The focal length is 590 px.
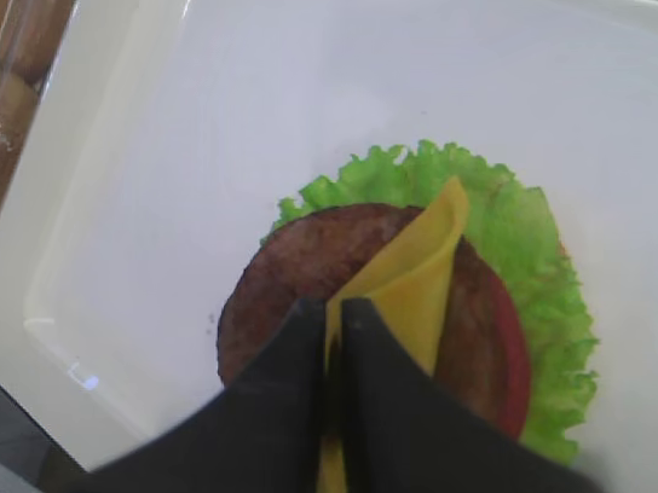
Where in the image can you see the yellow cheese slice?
(411, 283)

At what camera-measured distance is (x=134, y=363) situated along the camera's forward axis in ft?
0.90

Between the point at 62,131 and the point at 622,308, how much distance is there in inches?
10.14

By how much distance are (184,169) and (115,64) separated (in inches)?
2.89

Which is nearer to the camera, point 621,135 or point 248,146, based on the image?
point 621,135

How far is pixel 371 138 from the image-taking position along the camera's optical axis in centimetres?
22.2

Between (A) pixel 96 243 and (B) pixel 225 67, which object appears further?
(A) pixel 96 243

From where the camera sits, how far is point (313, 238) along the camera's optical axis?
0.18m

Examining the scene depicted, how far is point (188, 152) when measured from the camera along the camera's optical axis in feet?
0.88

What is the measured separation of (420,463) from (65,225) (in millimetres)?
283

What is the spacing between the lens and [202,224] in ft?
0.85

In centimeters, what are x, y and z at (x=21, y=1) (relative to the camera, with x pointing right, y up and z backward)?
(-13.8, 11.0, -26.4)

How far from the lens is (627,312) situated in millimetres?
177

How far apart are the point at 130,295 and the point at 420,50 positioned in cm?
17.0

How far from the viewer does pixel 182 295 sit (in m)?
0.26

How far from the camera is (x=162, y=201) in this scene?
10.72 inches

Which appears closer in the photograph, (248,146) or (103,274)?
(248,146)

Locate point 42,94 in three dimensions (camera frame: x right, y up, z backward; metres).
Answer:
(-0.136, 0.072, -0.282)
